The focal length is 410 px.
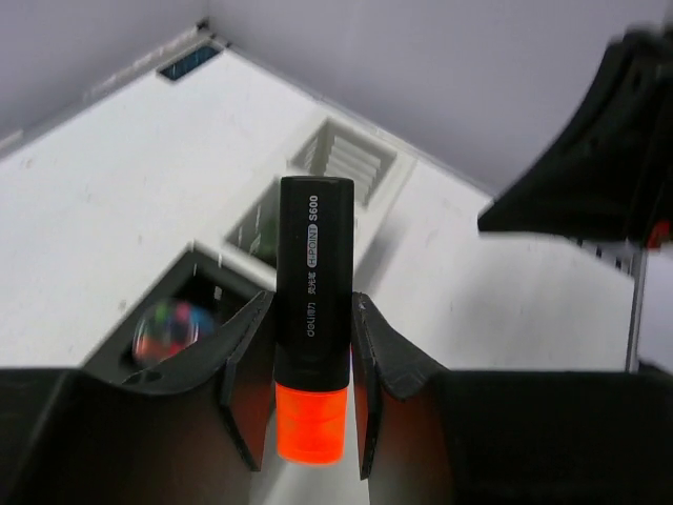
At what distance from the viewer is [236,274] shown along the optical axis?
28.4 cm

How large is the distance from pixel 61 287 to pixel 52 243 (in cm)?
5.2

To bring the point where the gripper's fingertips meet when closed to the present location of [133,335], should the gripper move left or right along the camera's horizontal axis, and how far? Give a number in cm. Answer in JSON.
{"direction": "left", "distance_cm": 11.0}

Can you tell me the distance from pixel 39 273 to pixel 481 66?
54.6 cm

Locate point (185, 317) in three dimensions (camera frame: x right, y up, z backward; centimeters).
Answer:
(-8.3, -3.5, -23.9)

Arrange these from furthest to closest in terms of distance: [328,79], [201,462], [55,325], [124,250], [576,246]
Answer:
1. [328,79]
2. [576,246]
3. [124,250]
4. [55,325]
5. [201,462]

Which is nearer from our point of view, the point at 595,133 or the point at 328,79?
the point at 595,133

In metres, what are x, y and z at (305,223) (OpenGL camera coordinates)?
(-0.007, 0.010, -0.132)

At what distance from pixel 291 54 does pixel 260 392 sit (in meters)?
0.64

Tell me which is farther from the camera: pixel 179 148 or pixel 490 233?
pixel 179 148

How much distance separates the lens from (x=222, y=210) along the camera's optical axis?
0.31 meters

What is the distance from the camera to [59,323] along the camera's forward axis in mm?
365

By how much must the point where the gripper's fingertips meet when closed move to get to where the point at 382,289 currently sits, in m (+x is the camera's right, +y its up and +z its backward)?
(0.064, -0.020, -0.303)

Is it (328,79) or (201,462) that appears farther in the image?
(328,79)

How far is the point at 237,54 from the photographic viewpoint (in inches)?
24.28

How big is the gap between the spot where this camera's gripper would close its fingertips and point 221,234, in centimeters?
16.6

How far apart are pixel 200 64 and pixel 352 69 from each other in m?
0.22

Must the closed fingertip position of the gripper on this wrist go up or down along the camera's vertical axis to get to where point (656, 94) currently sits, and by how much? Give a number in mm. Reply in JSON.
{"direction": "up", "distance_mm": 91}

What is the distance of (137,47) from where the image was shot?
577 millimetres

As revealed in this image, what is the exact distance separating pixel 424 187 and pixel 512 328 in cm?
20.9

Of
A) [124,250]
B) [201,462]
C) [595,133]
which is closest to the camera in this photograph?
[201,462]

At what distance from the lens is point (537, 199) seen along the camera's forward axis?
0.24 metres

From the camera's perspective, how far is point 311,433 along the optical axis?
0.14 metres

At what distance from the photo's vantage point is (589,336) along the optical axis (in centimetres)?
47.8

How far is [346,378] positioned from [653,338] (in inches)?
20.69

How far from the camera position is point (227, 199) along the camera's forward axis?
0.47m

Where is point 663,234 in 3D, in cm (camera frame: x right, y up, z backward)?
(18.1, 1.2, -22.1)
